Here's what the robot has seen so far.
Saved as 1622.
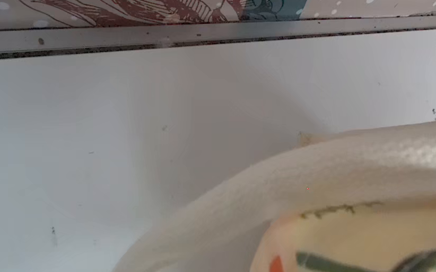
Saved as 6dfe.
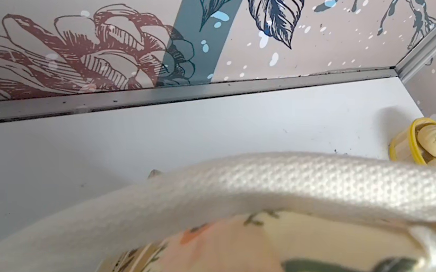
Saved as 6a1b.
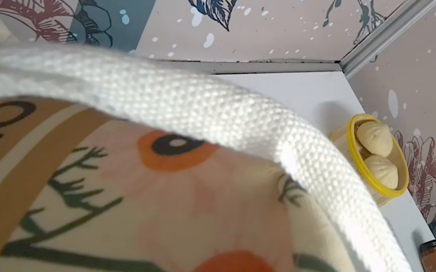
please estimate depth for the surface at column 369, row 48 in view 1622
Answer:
0.474 metres
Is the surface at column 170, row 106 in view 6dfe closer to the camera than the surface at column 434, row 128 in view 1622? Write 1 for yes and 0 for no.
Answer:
0
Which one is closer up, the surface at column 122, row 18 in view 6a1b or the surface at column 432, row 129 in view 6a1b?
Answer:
The surface at column 122, row 18 in view 6a1b
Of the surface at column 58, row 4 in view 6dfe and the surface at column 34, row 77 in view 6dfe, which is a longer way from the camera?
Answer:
The surface at column 34, row 77 in view 6dfe
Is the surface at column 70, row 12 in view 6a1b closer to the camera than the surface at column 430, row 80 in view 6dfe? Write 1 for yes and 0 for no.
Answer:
1
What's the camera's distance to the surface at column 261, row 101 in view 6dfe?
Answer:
0.587 metres
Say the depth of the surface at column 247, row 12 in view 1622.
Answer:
0.448 metres
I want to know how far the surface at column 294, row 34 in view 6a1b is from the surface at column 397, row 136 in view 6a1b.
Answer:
0.380 metres
